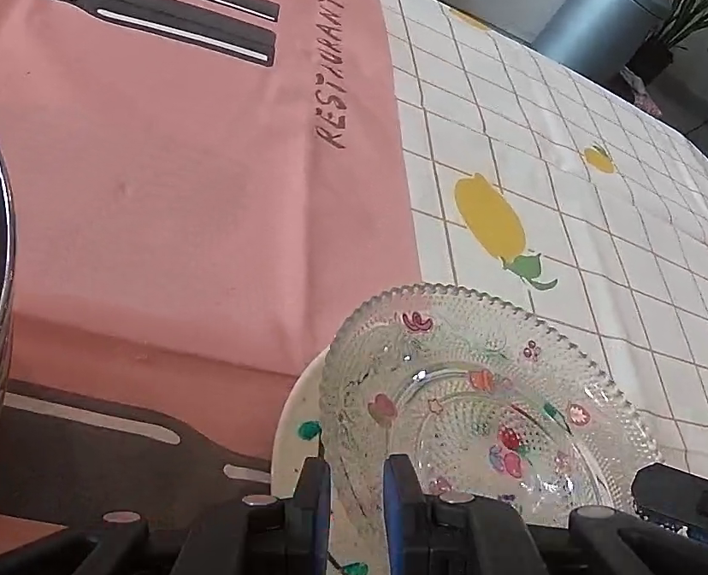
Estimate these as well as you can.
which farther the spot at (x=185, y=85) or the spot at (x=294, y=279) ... The spot at (x=185, y=85).
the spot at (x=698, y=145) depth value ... 201.6 centimeters.
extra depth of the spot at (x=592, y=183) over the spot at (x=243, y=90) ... 12.6 centimeters.
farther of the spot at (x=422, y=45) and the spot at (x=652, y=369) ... The spot at (x=422, y=45).
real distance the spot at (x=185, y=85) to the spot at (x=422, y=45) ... 21.5 centimeters.
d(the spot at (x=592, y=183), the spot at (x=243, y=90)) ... 26.5 centimeters.
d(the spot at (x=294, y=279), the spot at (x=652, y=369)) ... 22.4 centimeters.
